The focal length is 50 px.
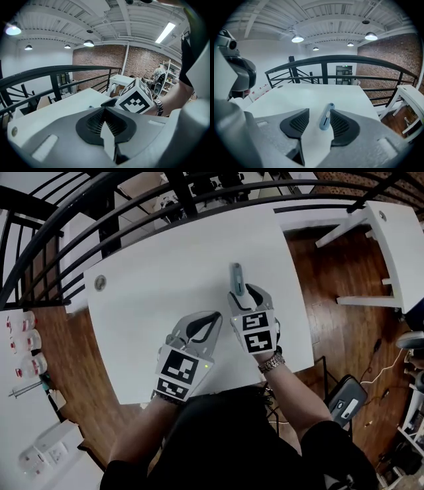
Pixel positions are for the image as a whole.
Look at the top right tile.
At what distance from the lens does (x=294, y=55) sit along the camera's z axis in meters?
3.527

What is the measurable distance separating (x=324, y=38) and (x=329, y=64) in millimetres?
2814

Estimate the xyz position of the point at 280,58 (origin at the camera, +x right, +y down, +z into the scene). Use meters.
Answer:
(-2.405, -1.566, 2.396)

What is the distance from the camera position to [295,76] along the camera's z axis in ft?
6.567

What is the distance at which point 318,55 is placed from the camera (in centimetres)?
524.3

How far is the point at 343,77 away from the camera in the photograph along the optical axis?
0.489 metres

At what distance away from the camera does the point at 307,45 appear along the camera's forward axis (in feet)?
15.597

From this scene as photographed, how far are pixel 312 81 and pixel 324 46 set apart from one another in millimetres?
4102

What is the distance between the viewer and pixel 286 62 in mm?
2851

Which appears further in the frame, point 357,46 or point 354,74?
point 354,74

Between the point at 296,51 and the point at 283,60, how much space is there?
5.516 ft

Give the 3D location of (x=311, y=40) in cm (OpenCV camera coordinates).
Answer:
(-77.9, -414.7, 381.1)

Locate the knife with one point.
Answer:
(325,119)

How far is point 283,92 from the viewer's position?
1.119 ft

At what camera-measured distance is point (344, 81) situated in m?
6.335

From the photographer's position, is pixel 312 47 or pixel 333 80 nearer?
pixel 312 47

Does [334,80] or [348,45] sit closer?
[348,45]

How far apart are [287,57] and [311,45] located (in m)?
3.408
